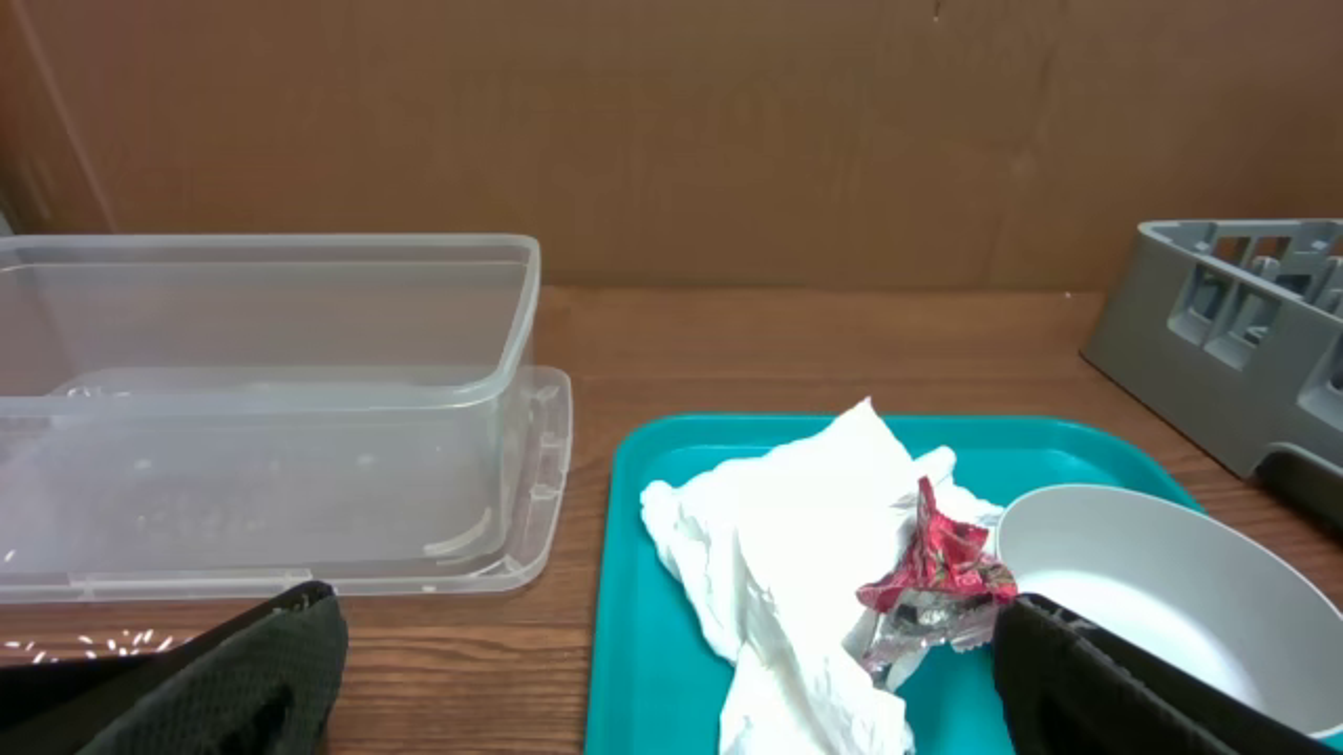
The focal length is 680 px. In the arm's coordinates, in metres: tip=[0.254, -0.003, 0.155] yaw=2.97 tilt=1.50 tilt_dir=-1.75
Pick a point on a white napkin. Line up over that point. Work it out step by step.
White napkin: at (781, 531)
Going straight down, the gripper lands: below the image
Offset right in the image: about 0.055 m
Offset up in the image: about 0.172 m
Image right, in the arm's axes = (cos(yaw), sin(yaw)) = (cos(2.97), sin(2.97)) = (-0.985, 0.171)
Image up, in the arm's axes = (-sin(yaw), cos(yaw)) = (-0.171, -0.985)
Move = offset right * image right + offset up * image up = 0.055 * (-0.985, 0.171) + 0.172 * (-0.171, -0.985) = (-0.084, -0.160) m
New position = tip + move = (0.254, -0.003) + (-0.084, -0.160) = (0.170, -0.163) m
Length of the move = sqrt((-0.084)^2 + (-0.160)^2) = 0.181 m
Lined up already (within 0.02 m)? 0.181 >= 0.02, so no
